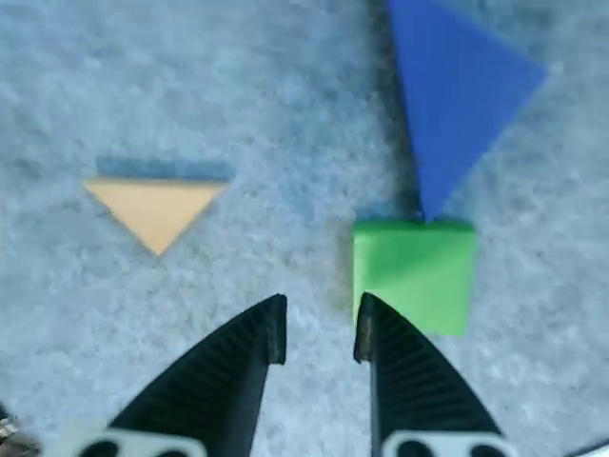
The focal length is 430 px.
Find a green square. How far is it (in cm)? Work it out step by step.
Position in the image: (414, 277)
Endpoints: (353, 275), (472, 279)
Apparent size = √((472 - 353)² + (279 - 275)²) = 119 px
True size ≈ 3.5 cm
Distance = focal length · true size / apparent size = 430 · 3.5 / 119 = 12.6 cm
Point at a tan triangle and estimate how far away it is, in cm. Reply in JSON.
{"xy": [155, 206], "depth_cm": 13.4}
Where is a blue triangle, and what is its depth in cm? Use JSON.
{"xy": [458, 92], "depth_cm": 11.2}
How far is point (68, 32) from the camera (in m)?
0.13
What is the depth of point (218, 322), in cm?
15.8
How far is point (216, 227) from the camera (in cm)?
14.4
